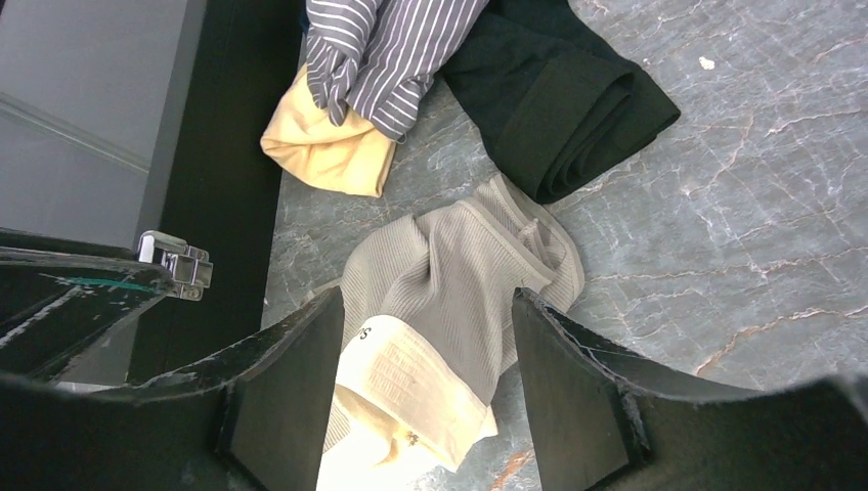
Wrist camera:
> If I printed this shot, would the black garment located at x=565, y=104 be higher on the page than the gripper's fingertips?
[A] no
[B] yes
[B] yes
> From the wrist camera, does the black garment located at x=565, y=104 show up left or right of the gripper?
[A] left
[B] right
[B] right
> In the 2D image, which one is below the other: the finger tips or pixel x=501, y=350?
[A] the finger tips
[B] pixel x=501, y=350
[B] pixel x=501, y=350
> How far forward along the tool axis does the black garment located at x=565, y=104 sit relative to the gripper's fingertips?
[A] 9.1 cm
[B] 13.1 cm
[B] 13.1 cm
